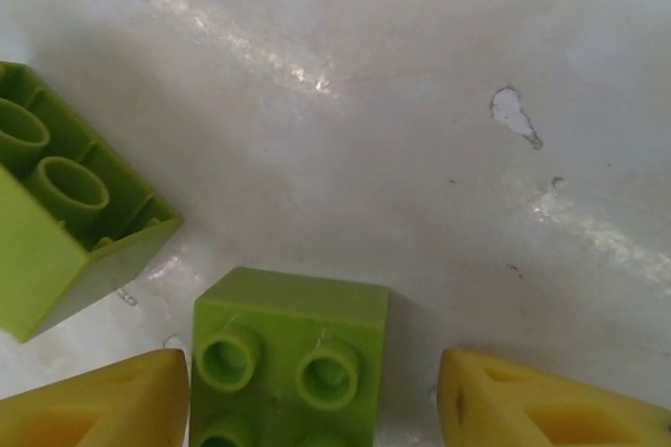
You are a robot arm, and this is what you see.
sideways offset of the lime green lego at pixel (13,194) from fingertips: Left by 4.4 centimetres.
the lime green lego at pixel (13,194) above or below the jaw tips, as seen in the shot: Above.
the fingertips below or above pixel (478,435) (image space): Above.
